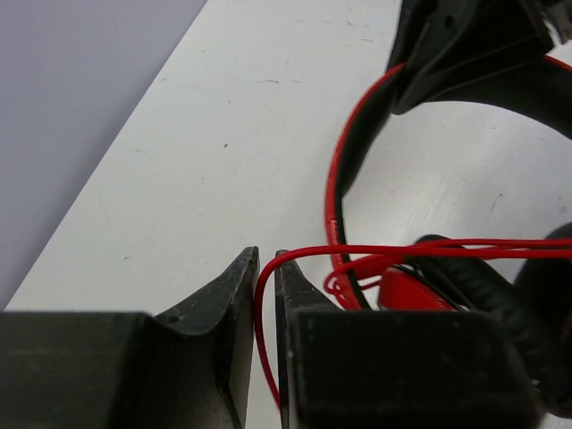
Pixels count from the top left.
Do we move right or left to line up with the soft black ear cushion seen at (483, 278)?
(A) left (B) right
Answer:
(B) right
